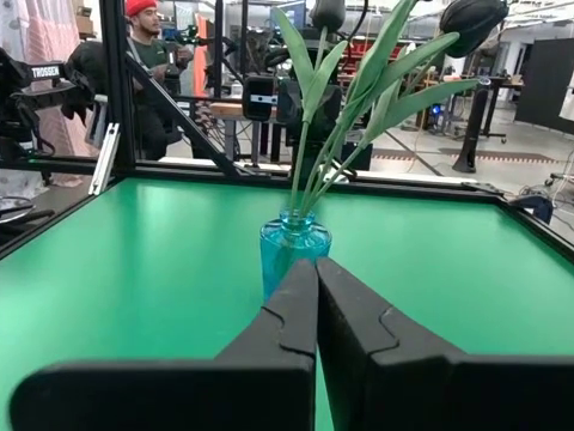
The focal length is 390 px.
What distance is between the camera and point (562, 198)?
357.3 centimetres

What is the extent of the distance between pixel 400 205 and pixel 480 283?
266 millimetres

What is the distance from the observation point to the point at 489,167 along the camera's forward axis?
4494 millimetres

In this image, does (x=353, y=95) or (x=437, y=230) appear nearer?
(x=353, y=95)

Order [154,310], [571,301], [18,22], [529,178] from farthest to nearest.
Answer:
[529,178] > [18,22] > [571,301] > [154,310]

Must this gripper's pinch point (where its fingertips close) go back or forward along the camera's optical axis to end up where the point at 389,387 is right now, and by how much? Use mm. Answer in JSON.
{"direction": "back", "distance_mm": 56}

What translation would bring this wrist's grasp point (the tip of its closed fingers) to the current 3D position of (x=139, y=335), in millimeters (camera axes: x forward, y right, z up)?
(227, -137, -89)

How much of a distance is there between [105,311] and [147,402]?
377 mm

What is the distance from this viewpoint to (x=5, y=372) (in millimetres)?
285

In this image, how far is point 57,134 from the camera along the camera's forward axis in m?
2.912

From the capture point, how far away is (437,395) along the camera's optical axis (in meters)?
0.042

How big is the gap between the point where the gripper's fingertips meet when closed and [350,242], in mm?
450

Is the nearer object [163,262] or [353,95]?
[353,95]

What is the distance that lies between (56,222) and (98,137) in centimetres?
25.0

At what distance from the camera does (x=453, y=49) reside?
320 mm

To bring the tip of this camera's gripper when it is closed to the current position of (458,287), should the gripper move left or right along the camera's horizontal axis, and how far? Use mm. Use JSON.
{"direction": "right", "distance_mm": 193}

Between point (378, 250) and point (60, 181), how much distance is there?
3.422 m

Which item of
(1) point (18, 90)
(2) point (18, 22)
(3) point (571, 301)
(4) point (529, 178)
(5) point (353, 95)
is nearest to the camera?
(5) point (353, 95)

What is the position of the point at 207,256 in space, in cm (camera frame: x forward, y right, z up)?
(48.3, -10.0, -5.2)

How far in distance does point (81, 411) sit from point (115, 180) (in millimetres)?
779

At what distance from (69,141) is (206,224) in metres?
2.993

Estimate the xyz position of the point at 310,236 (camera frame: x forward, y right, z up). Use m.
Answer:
(0.369, 0.022, -0.020)

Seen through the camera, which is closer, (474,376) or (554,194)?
(474,376)

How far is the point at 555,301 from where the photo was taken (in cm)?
44.4

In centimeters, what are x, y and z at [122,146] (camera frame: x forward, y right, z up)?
(74.5, -32.4, 13.6)

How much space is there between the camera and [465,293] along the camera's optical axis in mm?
446

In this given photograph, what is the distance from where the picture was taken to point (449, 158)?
4678 mm
